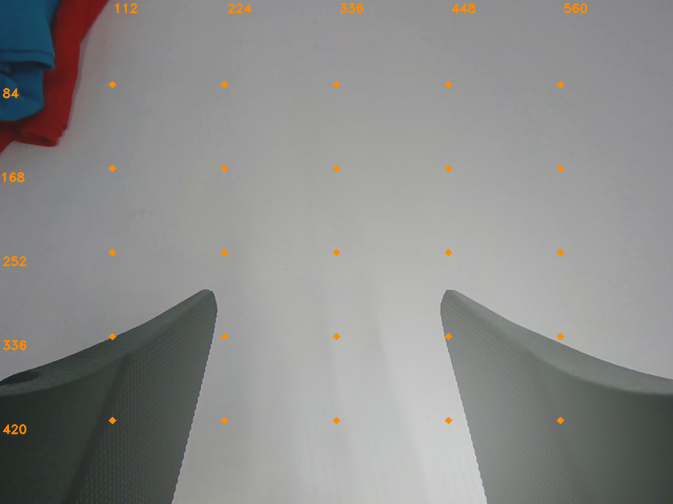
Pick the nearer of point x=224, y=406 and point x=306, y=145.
point x=224, y=406
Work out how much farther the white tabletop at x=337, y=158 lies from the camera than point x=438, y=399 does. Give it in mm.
62 mm
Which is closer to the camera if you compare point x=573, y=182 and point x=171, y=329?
point x=171, y=329
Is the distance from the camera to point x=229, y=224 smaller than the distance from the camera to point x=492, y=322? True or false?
false
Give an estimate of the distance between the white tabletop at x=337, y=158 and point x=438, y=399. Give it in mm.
155 mm
